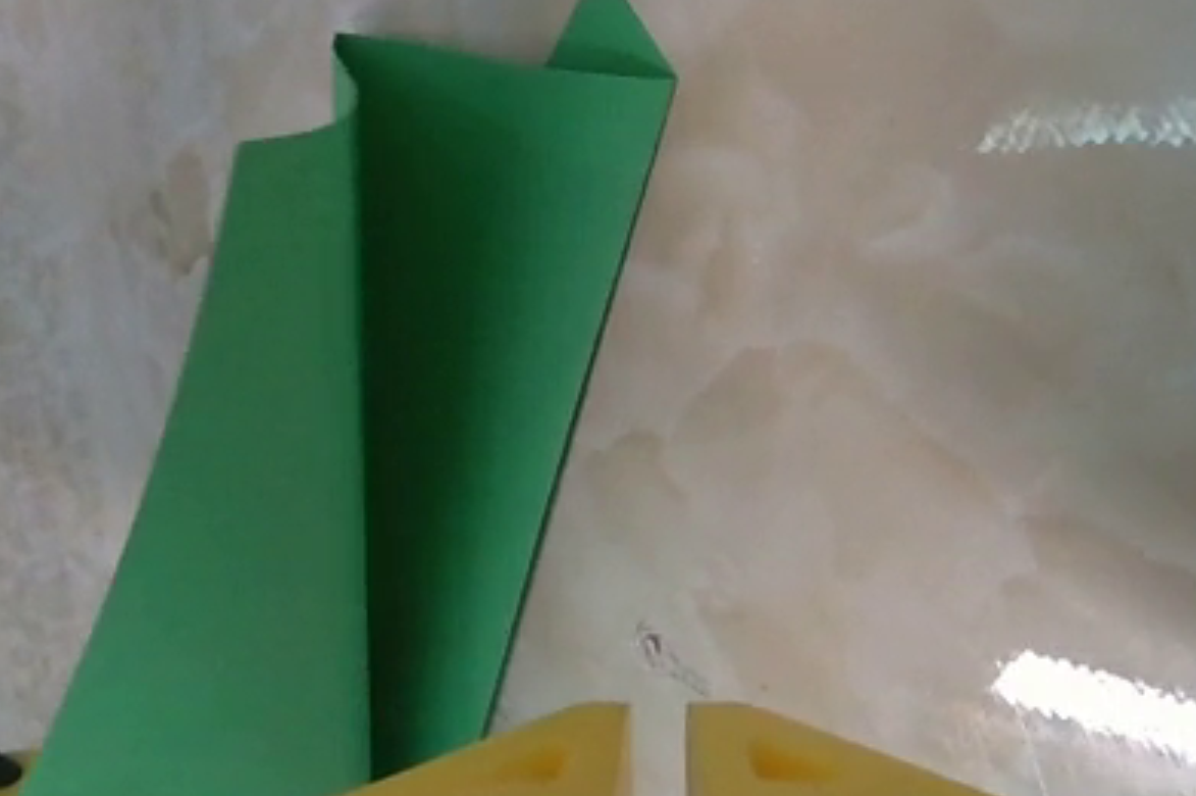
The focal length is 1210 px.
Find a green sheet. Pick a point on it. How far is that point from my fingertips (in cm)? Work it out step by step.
Where the fingertips would meet: pixel (664, 758), depth ≈ 9.3 cm
Green sheet: pixel (310, 610), depth ≈ 15.3 cm
Forward = object depth - fingertip depth = 15.3 - 9.3 = 6.0 cm
Right of the fingertips ≈ -4.5 cm
Down from the fingertips ≈ 0.4 cm
Straight-line distance = √(forward² + right² + down²) = √(6.0² + (-4.5)² + 0.4²) = 7.5 cm
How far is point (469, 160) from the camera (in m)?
0.166
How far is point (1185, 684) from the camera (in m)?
0.103
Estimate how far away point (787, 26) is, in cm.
12.3
